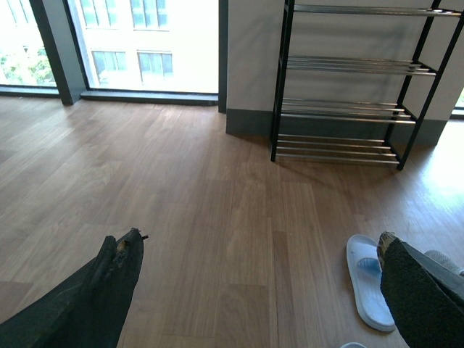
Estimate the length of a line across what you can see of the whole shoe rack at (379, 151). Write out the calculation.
Actual size ≈ 51.9 cm
Edges: (277, 75), (437, 86)
Apparent size = √((437 - 277)² + (86 - 75)²) = 160 px
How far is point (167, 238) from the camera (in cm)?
75.7
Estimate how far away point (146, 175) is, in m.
1.010
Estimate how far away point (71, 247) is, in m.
0.727
